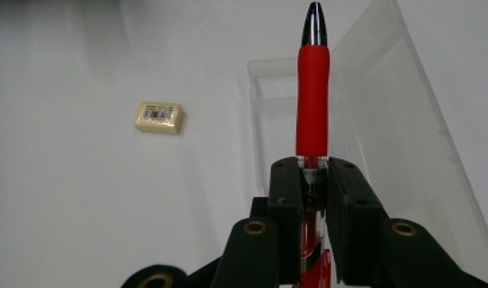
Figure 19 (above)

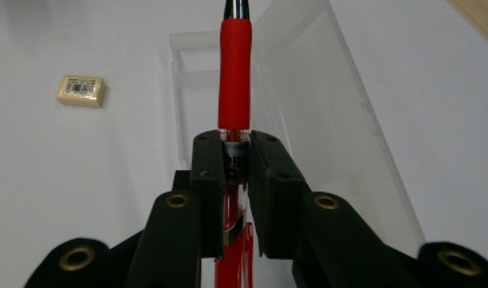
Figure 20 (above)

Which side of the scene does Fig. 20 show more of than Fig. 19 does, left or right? right
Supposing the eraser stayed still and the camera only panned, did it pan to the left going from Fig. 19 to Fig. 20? no
